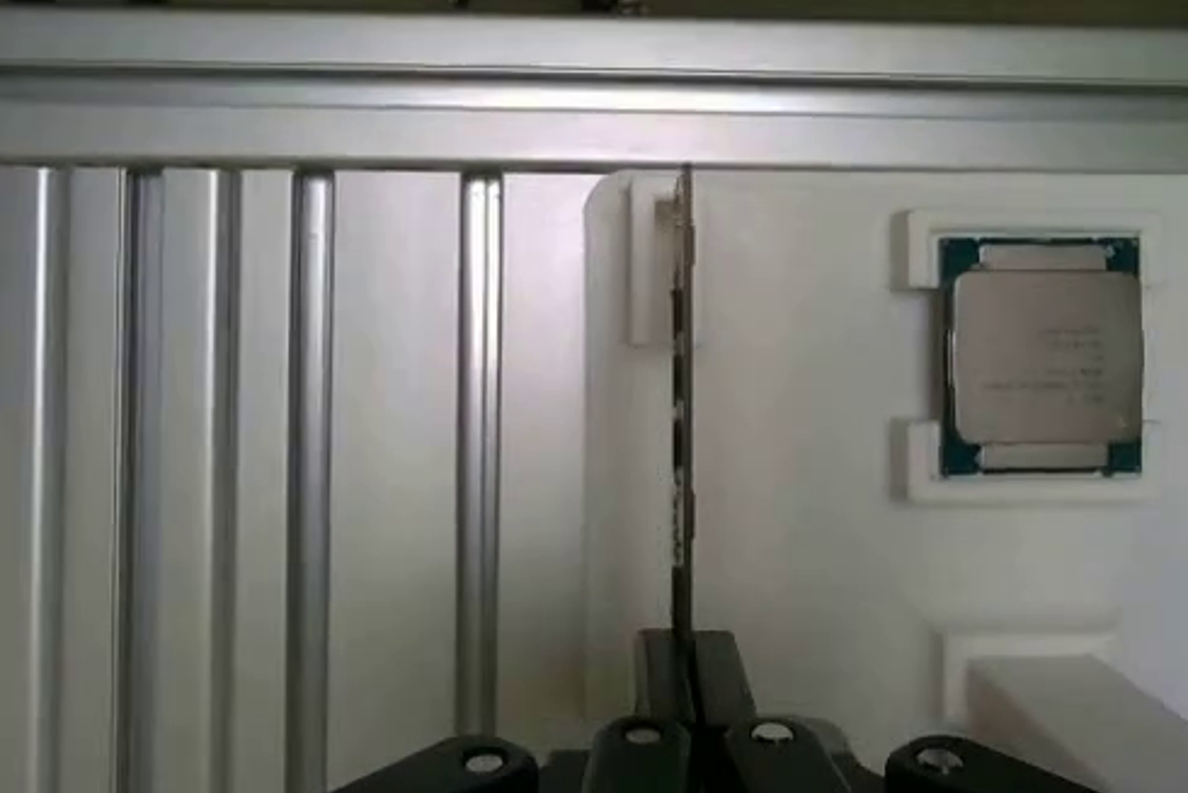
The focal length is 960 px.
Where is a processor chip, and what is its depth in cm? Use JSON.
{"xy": [1046, 350], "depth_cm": 20.2}
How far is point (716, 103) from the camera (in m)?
0.22
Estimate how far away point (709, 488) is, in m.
0.21
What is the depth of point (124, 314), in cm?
21.8
